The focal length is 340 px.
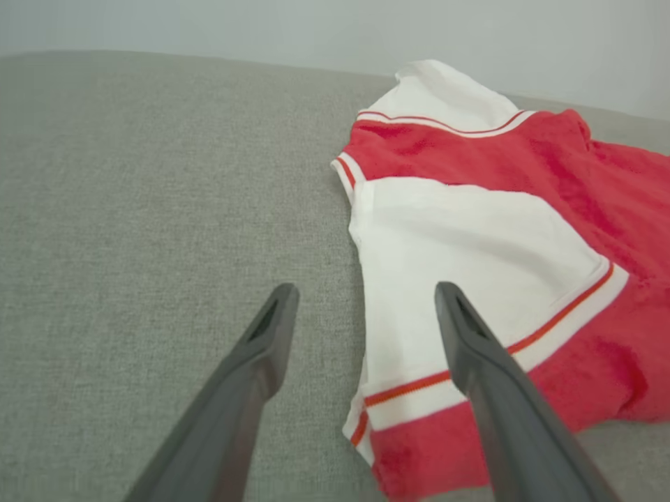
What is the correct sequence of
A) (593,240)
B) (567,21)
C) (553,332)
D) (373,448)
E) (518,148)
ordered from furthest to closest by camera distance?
(567,21) → (518,148) → (593,240) → (553,332) → (373,448)

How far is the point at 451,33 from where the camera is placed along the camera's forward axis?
52.0 centimetres

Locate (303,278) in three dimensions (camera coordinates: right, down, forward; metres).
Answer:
(-0.015, 0.013, 0.171)

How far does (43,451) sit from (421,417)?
5.34 inches

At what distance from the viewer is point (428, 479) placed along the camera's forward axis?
0.124 m

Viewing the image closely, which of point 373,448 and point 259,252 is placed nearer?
point 373,448

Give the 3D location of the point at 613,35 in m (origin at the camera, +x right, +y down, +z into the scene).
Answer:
(0.474, -0.367, 0.528)

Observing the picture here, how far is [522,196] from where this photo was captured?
0.187 meters

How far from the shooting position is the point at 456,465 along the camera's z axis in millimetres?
127

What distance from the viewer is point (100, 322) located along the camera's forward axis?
150 mm

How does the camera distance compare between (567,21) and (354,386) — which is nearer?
(354,386)

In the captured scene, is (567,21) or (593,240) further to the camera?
(567,21)

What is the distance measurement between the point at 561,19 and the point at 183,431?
0.719m

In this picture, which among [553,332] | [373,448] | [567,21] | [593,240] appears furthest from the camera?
[567,21]

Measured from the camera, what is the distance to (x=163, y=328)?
0.497 ft

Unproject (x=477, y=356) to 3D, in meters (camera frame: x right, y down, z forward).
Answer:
(0.031, 0.023, 0.074)

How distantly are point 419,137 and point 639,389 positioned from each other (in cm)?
19.0

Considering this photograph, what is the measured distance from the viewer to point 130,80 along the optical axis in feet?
0.988

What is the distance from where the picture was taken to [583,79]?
0.586 m

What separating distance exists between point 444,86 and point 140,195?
0.791ft

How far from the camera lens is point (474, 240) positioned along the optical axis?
0.174 m

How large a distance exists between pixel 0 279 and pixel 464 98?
1.036 ft

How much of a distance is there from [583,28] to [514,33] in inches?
4.77
